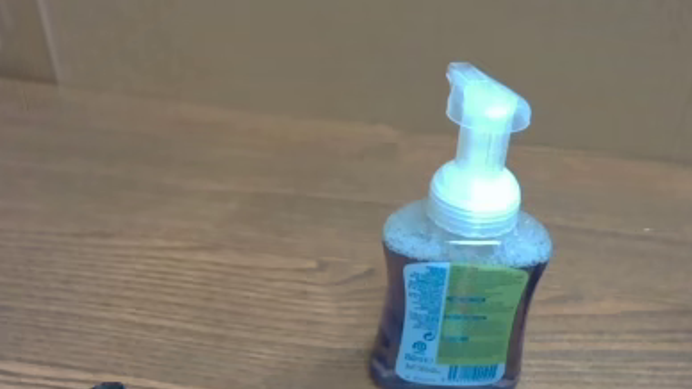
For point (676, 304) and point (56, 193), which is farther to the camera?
point (56, 193)

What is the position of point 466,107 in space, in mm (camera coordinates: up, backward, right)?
(36, -241, 51)

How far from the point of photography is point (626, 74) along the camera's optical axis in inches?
21.41

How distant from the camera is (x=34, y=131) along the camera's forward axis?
58.2cm

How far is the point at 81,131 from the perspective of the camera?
58.6 centimetres

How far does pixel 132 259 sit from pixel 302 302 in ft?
0.403

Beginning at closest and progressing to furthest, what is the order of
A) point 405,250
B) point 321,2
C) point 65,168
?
1. point 405,250
2. point 65,168
3. point 321,2

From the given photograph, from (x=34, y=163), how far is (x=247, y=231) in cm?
21.1

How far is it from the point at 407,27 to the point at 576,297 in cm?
31.1

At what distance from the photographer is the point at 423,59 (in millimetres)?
577

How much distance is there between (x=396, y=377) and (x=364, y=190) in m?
0.226

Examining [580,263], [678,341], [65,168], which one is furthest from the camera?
[65,168]

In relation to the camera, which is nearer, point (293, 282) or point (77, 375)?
point (77, 375)

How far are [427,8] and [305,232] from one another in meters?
0.256

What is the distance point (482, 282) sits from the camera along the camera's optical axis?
0.261 m

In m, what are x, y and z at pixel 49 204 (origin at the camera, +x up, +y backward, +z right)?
(-0.008, -0.471, -0.222)

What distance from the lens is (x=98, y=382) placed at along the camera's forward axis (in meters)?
0.318

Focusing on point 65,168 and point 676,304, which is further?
point 65,168

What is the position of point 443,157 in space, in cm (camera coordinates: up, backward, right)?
(3.6, -56.2, 9.6)

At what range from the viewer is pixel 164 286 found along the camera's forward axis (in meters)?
0.388

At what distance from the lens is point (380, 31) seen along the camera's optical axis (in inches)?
22.48

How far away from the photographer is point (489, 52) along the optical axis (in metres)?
0.561

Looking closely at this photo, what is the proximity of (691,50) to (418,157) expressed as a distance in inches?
11.16
